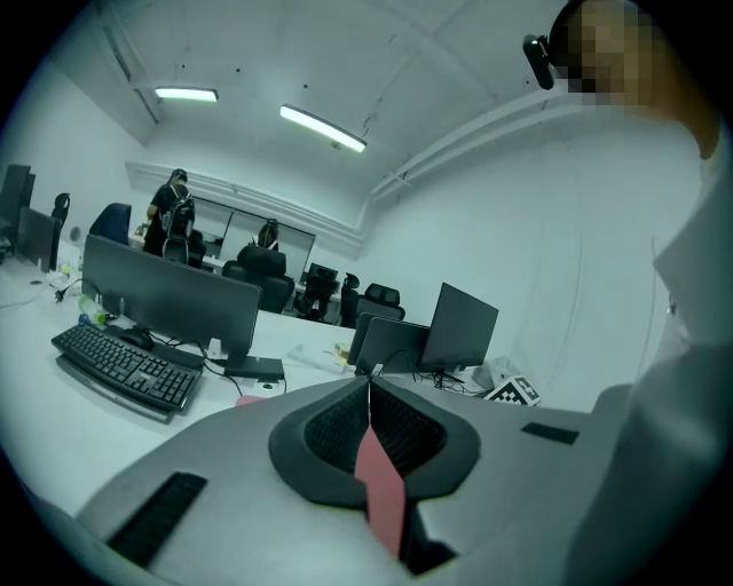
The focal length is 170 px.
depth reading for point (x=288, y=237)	3.30 m.
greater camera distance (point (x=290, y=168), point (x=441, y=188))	Point (x=290, y=168).
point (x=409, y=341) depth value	0.74 m.
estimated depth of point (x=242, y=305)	0.47 m.
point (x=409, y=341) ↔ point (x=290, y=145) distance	3.86 m.
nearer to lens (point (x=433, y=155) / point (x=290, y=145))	Point (x=433, y=155).
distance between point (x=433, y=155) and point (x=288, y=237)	2.97 m.
